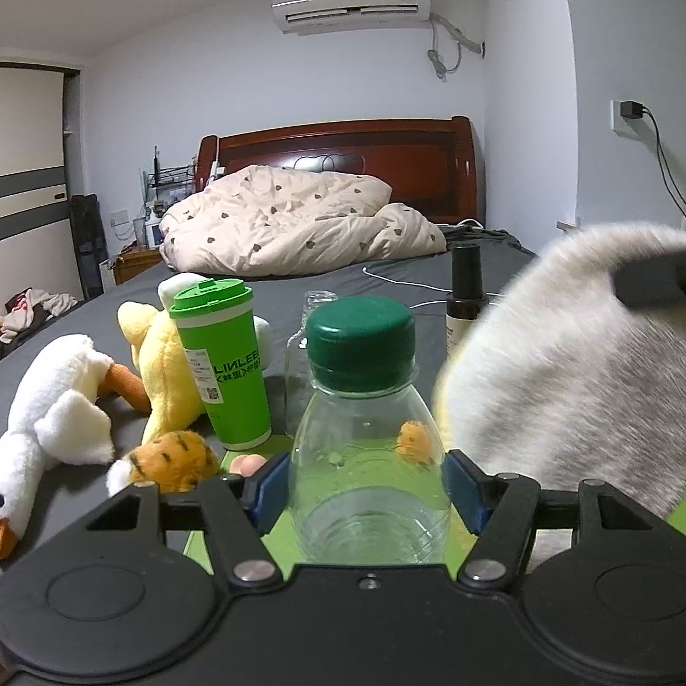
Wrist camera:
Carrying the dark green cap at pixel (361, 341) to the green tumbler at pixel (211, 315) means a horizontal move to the left in the frame.
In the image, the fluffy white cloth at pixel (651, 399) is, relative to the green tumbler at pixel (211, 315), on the right.
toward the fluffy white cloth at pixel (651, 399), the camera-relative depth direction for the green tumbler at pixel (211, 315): closer
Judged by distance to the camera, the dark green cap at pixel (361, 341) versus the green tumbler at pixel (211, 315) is closer.
